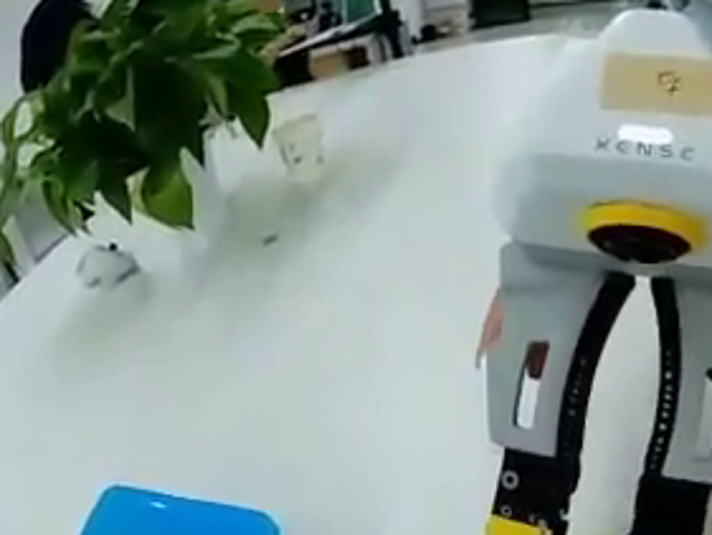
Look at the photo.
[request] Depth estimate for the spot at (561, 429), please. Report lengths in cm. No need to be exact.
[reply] It's 14 centimeters away.
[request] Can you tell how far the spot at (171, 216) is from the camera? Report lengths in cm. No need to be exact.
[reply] 52 centimeters.
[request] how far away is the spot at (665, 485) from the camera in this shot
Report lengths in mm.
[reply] 122 millimeters from the camera.
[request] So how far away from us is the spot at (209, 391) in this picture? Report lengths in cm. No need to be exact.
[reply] Around 39 centimeters.
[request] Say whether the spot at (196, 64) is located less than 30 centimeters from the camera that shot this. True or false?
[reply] False
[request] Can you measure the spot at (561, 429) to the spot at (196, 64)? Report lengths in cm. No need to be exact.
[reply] My estimate is 48 centimeters.
